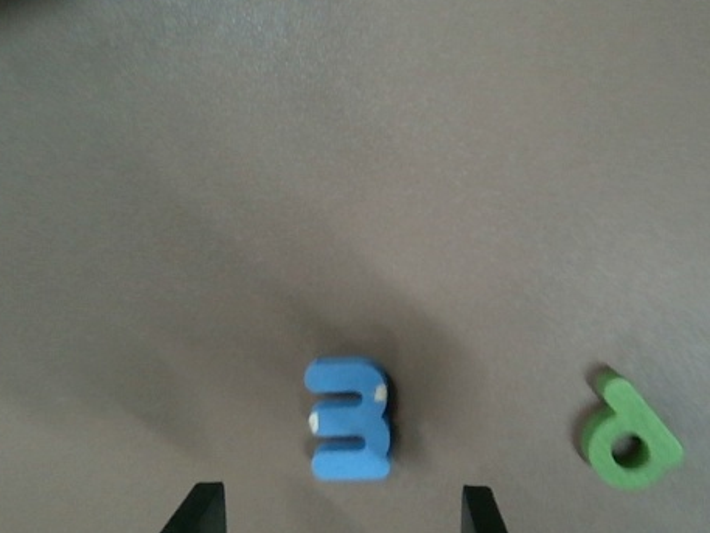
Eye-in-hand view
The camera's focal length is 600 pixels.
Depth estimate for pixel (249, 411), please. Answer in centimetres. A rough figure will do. I'd estimate 18 centimetres.
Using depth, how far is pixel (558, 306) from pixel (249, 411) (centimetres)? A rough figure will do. Close to 10 centimetres.
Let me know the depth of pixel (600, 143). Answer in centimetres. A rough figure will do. Depth: 16 centimetres.
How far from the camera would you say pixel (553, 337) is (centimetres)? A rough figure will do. 17 centimetres or so.
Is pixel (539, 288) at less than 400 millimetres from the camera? Yes.
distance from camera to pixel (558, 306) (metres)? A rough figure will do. About 0.17 metres from the camera.
